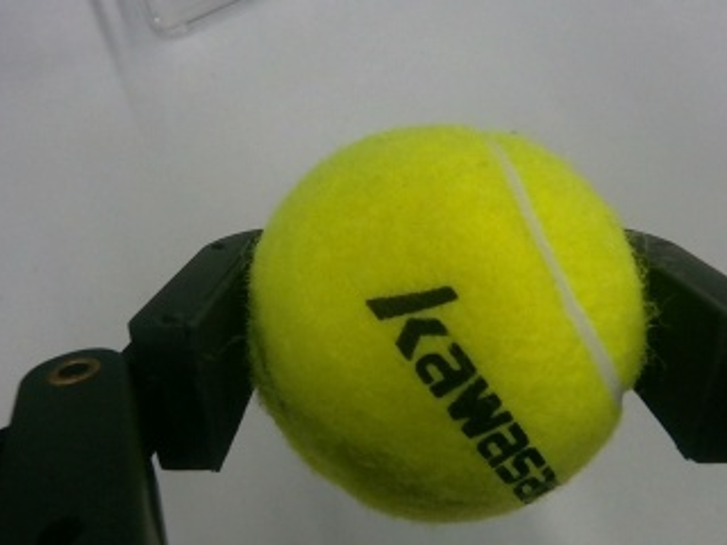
What's the straight distance from the surface at x=471, y=175 over to the ball at x=446, y=323? Use mm. A rough figure will do. Tell me briefly. ~20 mm
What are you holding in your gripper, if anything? A yellow tennis ball
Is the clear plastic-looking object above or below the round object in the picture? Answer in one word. Above
Which is farther away in this picture, the surface at x=619, y=151 or the surface at x=680, y=314? Tell me briefly. It's the surface at x=619, y=151.
Next: the surface at x=194, y=80 or the ball at x=446, y=323, which is closer to the camera? Tell me briefly. Closer: the ball at x=446, y=323
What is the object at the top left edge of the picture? It is the rounded corner of a clear, see-through object that looks like plastic.
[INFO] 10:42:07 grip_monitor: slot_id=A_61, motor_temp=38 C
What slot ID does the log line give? A_61
How much distance lies between the surface at x=194, y=80 and the surface at x=71, y=412, point to point? Use mm. A rough figure will do. Tell me briefly. Estimated: 208 mm.
